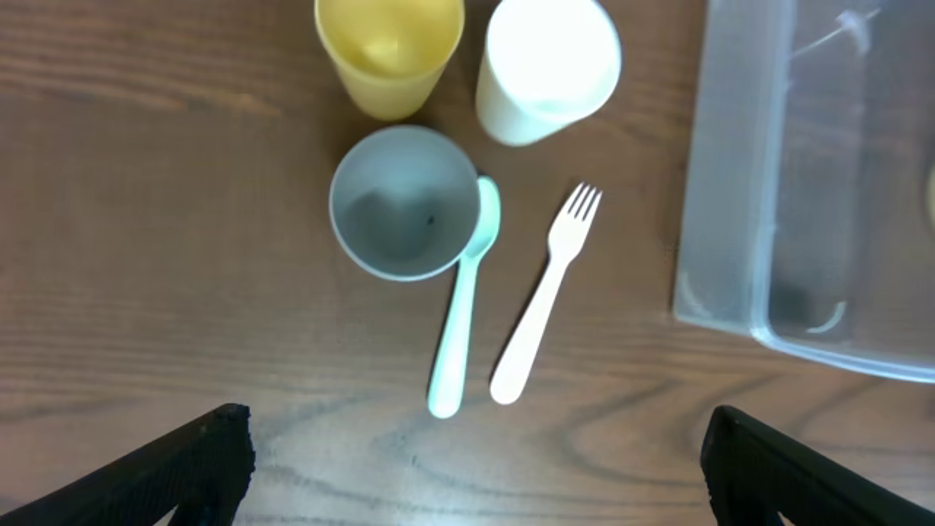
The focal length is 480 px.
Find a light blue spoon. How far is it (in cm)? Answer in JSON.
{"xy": [446, 386], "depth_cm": 31.5}
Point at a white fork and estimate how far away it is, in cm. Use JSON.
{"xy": [579, 209], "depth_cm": 34.1}
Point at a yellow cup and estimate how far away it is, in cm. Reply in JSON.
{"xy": [390, 38], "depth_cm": 31.9}
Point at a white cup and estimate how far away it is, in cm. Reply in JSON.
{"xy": [552, 53], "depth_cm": 25.9}
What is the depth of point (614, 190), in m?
0.351
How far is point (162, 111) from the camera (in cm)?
29.6
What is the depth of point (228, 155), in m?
0.302
